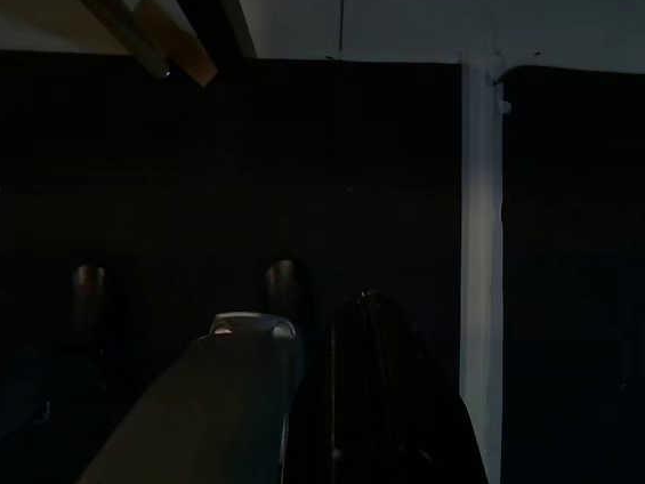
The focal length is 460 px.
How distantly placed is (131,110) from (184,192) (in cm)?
13.1

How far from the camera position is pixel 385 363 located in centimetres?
7.4

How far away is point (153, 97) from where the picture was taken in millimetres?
605

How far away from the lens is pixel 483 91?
0.617m

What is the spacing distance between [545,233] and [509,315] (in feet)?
0.404

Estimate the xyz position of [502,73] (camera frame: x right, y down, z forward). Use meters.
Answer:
(0.248, -0.233, 0.618)

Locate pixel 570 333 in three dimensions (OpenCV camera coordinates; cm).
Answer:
(34.2, 12.7, 61.9)

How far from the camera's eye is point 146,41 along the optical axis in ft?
1.775

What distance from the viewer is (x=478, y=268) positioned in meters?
0.617

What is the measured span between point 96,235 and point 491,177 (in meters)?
0.541

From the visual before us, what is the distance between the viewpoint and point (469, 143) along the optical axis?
61.6 cm

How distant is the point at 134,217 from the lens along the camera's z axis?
605 millimetres

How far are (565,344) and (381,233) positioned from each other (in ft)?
0.981

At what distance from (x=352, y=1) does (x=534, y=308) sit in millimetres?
492

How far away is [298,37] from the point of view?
2.014ft

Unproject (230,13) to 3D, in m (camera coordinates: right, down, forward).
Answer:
(-0.088, -0.218, 0.426)

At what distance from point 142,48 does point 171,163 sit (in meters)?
0.144

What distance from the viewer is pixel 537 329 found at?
2.031 feet
